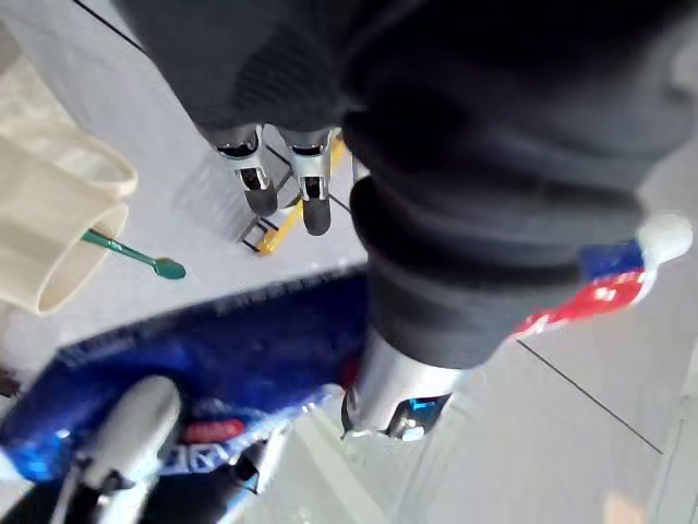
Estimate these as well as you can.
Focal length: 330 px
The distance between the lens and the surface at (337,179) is 63.6 cm.
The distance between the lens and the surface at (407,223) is 6.7 cm.
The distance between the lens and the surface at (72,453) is 10.9 cm.
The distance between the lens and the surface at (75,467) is 9.6 cm.
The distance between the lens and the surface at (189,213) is 53.3 cm.
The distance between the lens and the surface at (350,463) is 63.1 cm.
